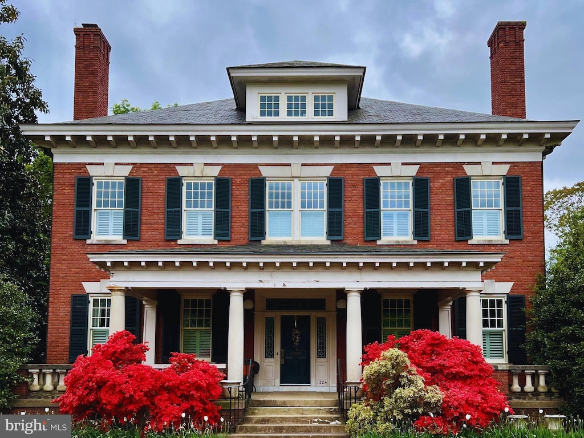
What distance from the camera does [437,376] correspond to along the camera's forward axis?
1422 centimetres

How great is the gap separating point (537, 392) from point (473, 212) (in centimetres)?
536

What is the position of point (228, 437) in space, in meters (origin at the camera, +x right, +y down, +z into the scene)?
(-1.37, 4.74, 14.20)

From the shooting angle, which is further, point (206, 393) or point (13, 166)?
point (13, 166)

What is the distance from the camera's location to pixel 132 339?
49.3 ft

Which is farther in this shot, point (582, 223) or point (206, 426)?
point (582, 223)

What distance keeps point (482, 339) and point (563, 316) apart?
7.15 ft

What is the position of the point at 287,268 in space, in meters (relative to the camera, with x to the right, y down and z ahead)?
(-0.11, 1.25, 16.41)

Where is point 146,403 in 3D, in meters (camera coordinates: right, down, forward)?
(-3.04, 3.84, 13.60)

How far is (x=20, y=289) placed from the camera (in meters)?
22.3

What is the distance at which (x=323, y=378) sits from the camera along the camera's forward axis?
63.0 feet

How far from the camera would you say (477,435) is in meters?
13.0

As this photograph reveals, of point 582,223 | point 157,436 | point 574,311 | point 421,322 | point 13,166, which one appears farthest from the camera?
point 582,223

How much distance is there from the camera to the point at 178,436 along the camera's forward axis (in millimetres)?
12938

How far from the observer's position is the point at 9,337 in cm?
1683

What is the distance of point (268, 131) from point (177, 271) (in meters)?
5.19

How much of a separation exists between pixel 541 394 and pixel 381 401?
16.8 ft

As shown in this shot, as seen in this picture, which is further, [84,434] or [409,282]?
[409,282]

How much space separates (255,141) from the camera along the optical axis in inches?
756

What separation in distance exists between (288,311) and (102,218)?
6189 mm

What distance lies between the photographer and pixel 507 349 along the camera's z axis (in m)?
18.5

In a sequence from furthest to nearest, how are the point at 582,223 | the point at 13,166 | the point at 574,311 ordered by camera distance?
the point at 582,223
the point at 13,166
the point at 574,311

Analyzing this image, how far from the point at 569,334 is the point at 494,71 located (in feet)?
30.8
